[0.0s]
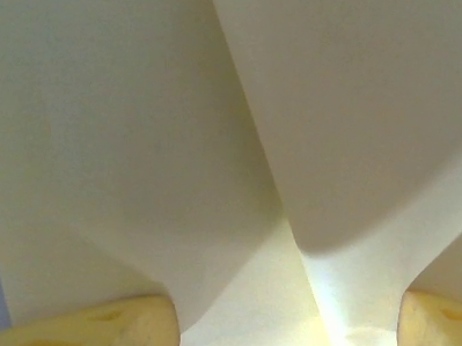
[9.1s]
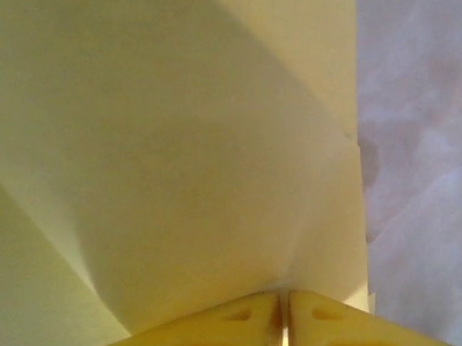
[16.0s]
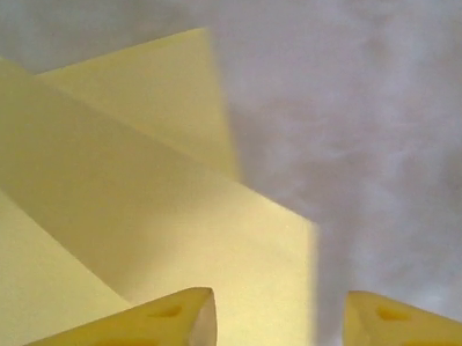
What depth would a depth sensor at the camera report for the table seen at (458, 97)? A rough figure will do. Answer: approximately 23 cm
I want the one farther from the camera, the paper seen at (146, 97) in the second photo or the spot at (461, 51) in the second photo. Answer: the spot at (461, 51) in the second photo
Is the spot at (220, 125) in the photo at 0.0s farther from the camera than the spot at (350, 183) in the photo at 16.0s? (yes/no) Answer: no
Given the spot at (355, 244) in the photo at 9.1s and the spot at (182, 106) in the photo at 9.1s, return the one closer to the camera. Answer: the spot at (182, 106) in the photo at 9.1s
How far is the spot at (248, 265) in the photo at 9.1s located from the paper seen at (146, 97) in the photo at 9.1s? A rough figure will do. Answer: approximately 4 cm
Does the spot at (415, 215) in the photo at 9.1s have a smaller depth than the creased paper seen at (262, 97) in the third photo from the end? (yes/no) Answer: no
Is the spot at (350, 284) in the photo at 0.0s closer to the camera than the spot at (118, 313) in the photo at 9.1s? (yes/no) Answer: no
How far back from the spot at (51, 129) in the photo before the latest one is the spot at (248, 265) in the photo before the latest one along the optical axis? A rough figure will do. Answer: approximately 3 cm
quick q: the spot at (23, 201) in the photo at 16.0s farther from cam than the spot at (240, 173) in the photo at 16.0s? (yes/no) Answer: no
